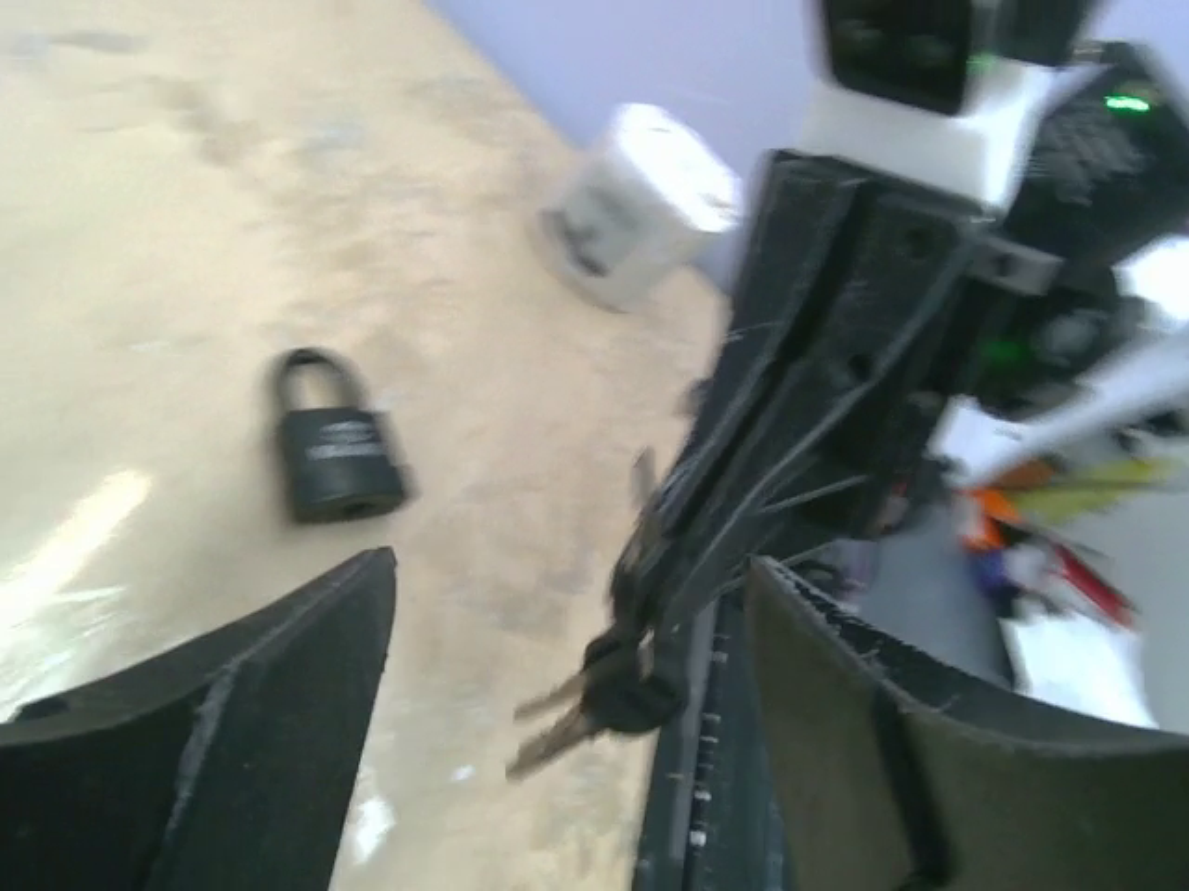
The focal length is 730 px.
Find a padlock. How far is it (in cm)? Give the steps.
Pixel: (340, 468)
Endpoints: (277, 442), (379, 425)
Size in the image = sqrt((379 - 277)^2 + (442 - 425)^2) = 103 px
Physical size ≈ 4.6 cm
Depth = focal length * physical size / size in the image = 730 * 4.6 / 103 = 32.6 cm
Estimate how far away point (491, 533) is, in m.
0.40
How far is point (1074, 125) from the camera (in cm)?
20.7
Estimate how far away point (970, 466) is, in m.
0.47
